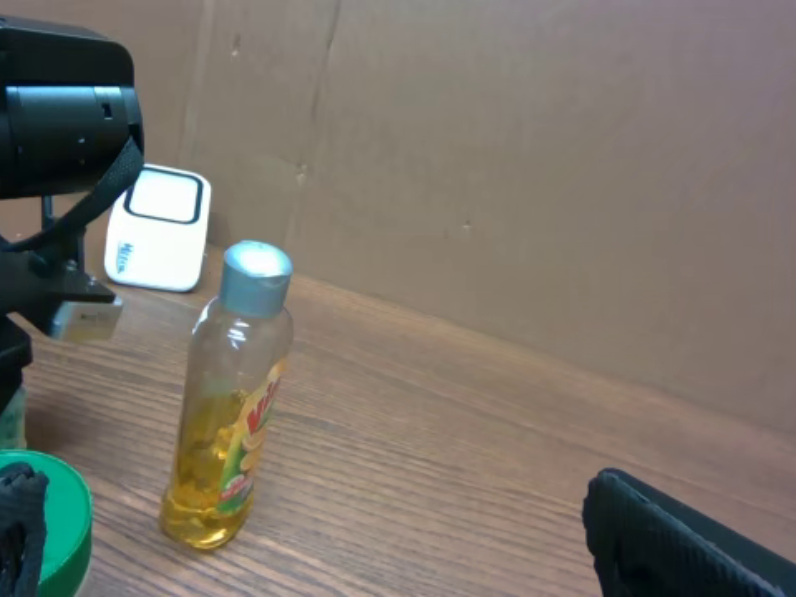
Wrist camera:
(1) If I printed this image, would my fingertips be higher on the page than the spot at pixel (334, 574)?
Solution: yes
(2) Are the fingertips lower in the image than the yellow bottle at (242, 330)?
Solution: yes
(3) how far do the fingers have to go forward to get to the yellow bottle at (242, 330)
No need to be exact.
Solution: 6 inches
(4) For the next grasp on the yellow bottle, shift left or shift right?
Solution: left
